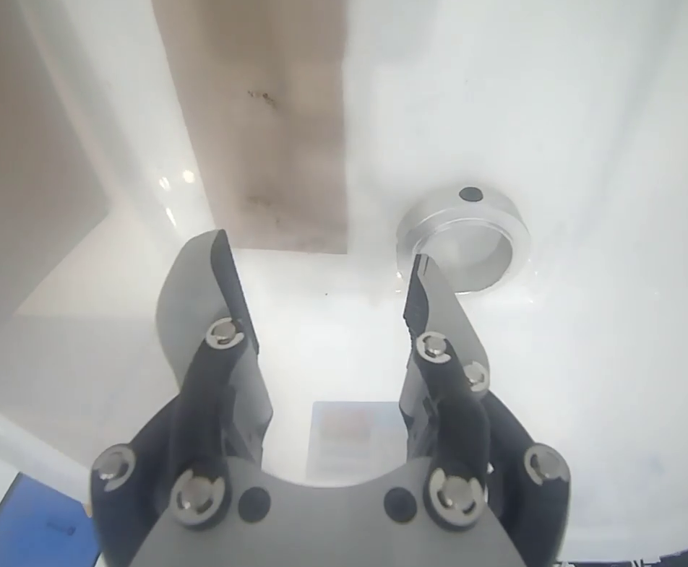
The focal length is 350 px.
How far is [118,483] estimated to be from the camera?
0.067m

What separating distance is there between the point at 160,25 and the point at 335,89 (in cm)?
5.8

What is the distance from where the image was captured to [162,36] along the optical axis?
0.326 ft

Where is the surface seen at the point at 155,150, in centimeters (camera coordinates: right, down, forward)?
(-7.4, -5.2, 12.8)

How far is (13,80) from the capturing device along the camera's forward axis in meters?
0.097

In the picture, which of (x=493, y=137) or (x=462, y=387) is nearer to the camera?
(x=462, y=387)

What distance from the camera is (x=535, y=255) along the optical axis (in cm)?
14.6

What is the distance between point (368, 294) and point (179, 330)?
0.097m

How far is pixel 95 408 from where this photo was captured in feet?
0.405

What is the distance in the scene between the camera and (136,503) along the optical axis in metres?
0.065

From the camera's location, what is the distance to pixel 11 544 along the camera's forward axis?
2.530m

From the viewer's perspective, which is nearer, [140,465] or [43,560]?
[140,465]

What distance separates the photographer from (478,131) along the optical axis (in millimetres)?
112

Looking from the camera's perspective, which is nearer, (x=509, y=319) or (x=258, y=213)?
(x=258, y=213)

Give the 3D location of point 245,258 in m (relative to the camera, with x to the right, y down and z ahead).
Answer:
(-0.048, -0.012, 0.165)

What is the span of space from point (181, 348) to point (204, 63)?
89 millimetres

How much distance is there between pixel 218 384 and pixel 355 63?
9.9cm

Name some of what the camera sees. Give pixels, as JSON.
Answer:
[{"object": "silver metal ring", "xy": [445, 213]}]
